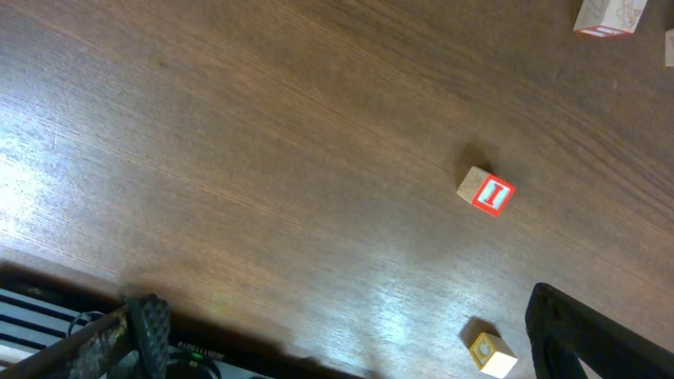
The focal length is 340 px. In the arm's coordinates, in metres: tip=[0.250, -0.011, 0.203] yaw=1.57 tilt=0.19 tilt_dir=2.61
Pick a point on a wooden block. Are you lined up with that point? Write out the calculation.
Wooden block: at (609, 17)
Going straight down, the gripper lands at: (313, 158)
Gap right in the image ≈ 0.225 m
Gap up in the image ≈ 0.113 m
Image right, in the arm's axes = (cos(yaw), sin(yaw)) = (cos(1.57), sin(1.57)) = (0.001, 1.000)
Image up, in the arm's axes = (-sin(yaw), cos(yaw)) = (-1.000, 0.001)
Move = gap right × image right + gap up × image up = 0.225 × (0.001, 1.000) + 0.113 × (-1.000, 0.001) = (-0.113, 0.225) m
New position = tip + move = (0.250, -0.011) + (-0.113, 0.225) = (0.137, 0.214) m
Length of the move = √((-0.113)² + 0.225²) = 0.252 m
Lined up (within 0.02 m)? 0.252 ≥ 0.02, so no
